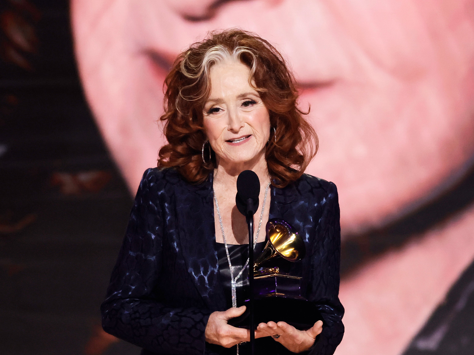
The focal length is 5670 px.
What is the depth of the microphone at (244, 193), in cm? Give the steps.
Opposite edges: (249, 170), (247, 217)
Real size parallel to the image plane ~ 8.8 cm
Apparent size = sqrt((249 - 247)**2 + (217 - 170)**2) = 47 px
Depth = focal length * real size / apparent size = 5670 * 8.8 / 47 = 1061.6 cm
